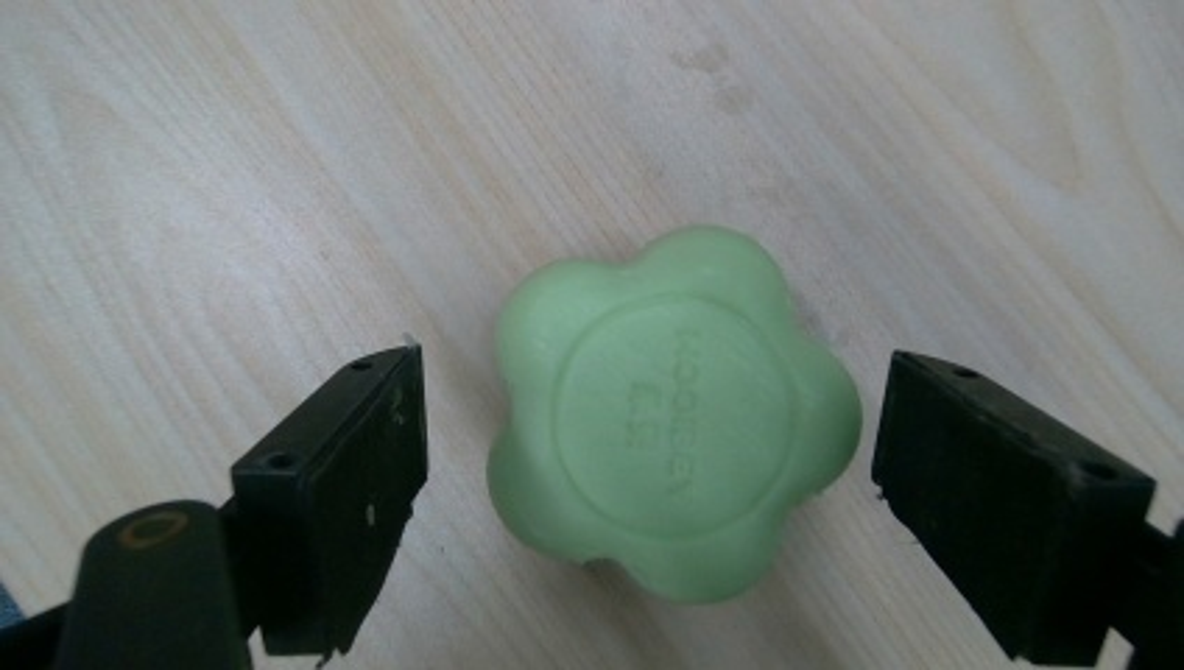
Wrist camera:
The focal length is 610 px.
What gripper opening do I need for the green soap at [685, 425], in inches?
~2 in

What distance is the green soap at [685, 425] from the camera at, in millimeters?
~99 mm

